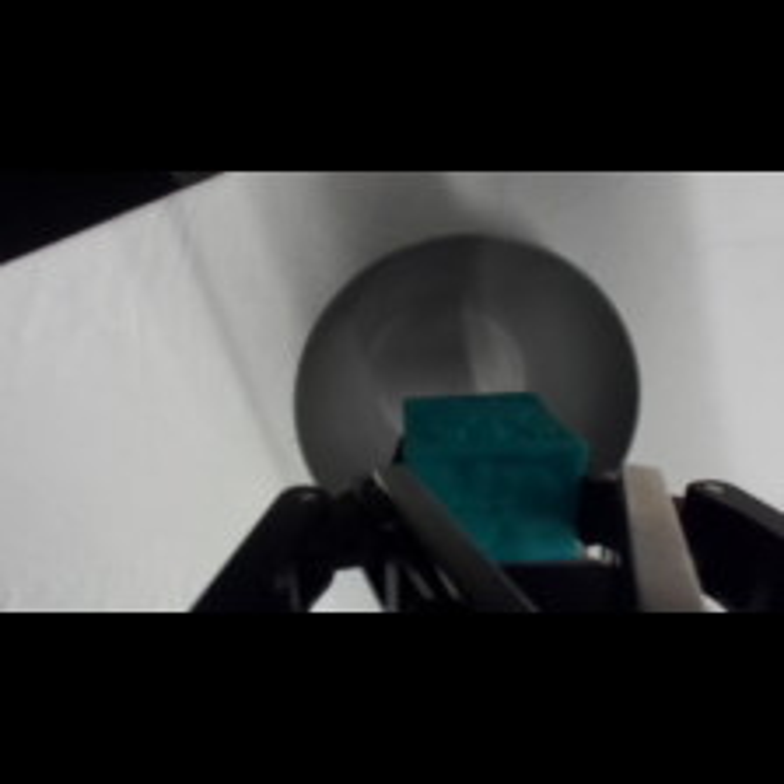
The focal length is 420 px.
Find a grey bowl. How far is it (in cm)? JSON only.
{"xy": [456, 313], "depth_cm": 25.8}
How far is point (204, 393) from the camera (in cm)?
27.5
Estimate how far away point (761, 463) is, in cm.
27.6
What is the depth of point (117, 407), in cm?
27.9
